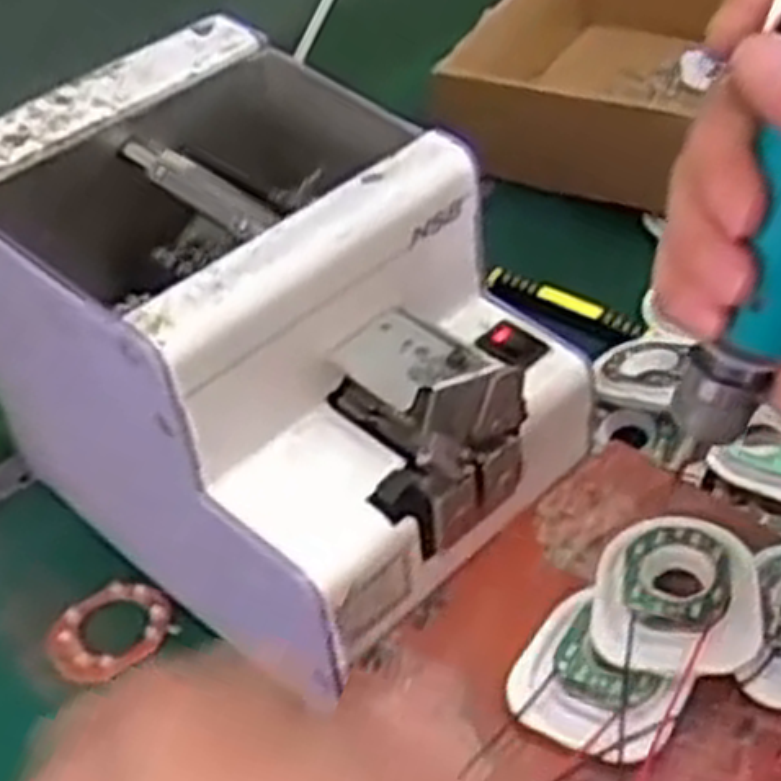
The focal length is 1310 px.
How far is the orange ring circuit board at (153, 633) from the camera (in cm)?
44.9
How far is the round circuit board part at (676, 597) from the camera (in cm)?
39.1
